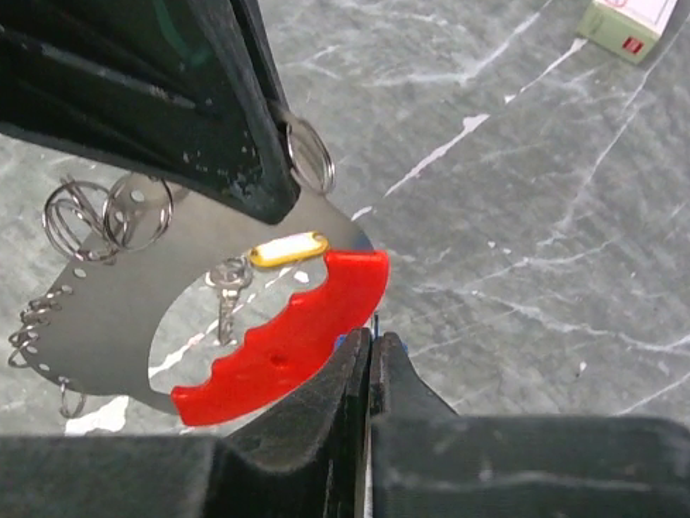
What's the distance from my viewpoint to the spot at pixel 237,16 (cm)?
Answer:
13.3 cm.
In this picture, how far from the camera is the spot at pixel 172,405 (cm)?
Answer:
23.0 cm.
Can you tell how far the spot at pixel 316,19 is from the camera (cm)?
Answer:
40.5 cm.
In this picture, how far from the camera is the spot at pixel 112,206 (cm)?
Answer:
16.5 cm.
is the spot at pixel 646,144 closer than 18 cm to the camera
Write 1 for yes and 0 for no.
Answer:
0
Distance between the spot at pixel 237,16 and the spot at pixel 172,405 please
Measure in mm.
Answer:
158 mm.
